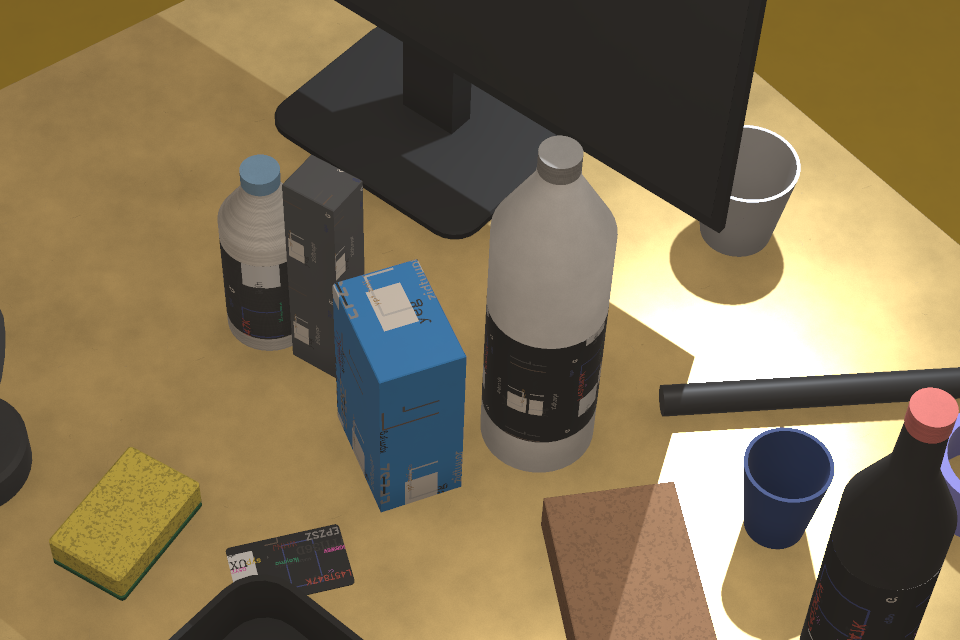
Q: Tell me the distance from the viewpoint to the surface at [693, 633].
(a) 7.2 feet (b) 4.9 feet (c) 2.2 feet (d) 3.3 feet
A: b
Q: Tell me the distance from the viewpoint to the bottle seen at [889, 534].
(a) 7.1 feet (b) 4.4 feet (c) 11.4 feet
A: b
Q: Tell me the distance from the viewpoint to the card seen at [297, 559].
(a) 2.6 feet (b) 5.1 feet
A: b
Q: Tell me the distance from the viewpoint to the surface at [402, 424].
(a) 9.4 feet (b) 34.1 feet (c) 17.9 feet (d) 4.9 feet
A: d
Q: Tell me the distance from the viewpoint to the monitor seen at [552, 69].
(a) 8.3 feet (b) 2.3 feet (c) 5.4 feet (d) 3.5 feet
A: c
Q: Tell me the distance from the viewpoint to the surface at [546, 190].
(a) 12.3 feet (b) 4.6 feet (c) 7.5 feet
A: b
